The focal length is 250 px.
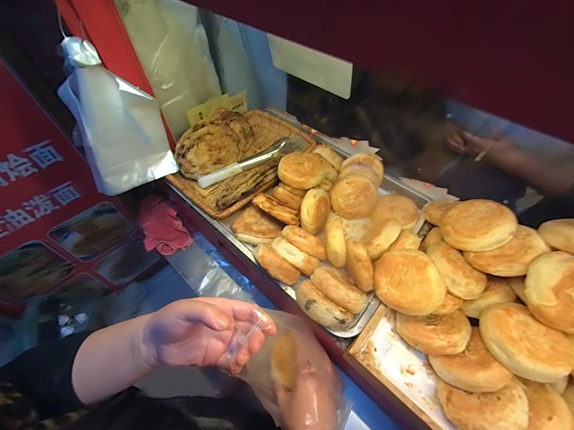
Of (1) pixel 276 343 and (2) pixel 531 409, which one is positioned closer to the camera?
(2) pixel 531 409

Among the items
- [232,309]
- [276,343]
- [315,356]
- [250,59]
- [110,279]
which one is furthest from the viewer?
[110,279]

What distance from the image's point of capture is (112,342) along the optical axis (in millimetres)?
277

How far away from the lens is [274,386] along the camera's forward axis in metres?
0.427

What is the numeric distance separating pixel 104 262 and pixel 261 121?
1.100 m

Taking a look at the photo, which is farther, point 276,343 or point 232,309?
point 276,343

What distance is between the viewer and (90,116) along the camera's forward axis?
0.448 metres

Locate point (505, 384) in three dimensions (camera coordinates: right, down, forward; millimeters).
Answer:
(290, 226, 326)

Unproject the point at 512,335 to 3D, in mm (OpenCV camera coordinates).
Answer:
(302, 161, 328)

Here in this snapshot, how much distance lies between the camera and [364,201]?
56.7 centimetres

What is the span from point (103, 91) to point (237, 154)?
1.007 ft

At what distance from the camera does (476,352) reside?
35.5 centimetres

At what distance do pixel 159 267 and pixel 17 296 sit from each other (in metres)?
0.605

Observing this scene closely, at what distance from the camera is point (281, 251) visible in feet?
1.487

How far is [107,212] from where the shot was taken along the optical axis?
1106mm

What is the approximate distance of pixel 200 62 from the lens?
59.0cm

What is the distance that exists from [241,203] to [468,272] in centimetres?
43.3

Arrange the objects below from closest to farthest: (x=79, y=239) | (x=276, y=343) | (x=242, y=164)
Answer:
(x=276, y=343) < (x=242, y=164) < (x=79, y=239)

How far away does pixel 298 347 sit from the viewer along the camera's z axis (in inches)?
16.52

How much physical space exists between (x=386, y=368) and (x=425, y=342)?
7.5 centimetres

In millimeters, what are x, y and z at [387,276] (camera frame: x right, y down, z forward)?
(167, 101, 407)

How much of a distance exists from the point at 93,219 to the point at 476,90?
55.83 inches
